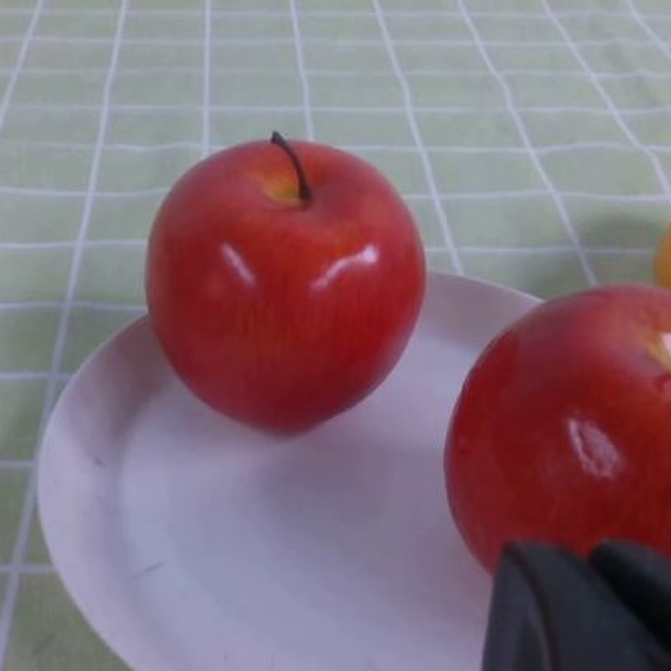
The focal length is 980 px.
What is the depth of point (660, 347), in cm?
21.6
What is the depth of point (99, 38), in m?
0.543
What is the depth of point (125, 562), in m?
0.266
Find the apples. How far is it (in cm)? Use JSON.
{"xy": [283, 279], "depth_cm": 25.4}
